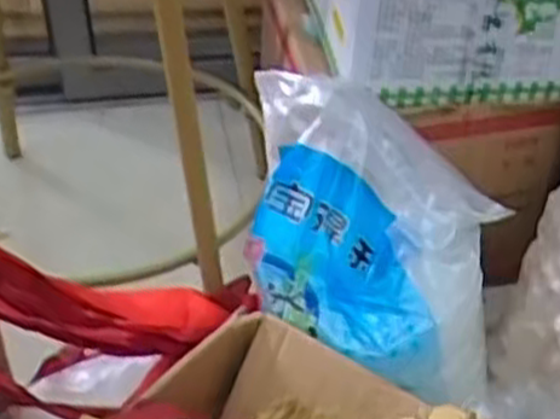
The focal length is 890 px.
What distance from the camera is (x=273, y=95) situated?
35.03 inches

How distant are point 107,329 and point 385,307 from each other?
254mm

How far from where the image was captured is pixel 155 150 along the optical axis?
1.35 meters

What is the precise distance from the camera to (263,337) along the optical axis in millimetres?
828

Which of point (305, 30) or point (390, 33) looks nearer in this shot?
point (390, 33)

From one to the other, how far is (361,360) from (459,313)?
4.43 inches

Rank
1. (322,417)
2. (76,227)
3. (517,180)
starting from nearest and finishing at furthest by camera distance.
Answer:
(322,417) < (517,180) < (76,227)

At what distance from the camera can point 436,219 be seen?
2.850 ft

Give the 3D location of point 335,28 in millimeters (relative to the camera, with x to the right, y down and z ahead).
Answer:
(61, -196, 971)

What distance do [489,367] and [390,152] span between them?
0.25 meters

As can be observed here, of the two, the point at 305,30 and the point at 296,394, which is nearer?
the point at 296,394

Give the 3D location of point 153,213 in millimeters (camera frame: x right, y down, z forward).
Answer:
(-194, 6, 1405)

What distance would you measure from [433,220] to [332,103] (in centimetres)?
15.2

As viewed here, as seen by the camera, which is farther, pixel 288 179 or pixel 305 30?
pixel 305 30

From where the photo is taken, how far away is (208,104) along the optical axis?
1.22 meters

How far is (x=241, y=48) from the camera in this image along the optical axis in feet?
3.67

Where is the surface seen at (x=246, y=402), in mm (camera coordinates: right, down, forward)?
(-31, 177, 818)

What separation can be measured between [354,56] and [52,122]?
2.163ft

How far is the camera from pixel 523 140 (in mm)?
973

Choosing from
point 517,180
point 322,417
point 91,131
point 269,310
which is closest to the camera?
point 322,417

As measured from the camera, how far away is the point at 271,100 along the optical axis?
35.20 inches

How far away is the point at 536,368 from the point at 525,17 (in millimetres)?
356

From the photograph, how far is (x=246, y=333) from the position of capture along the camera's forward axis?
82.7cm
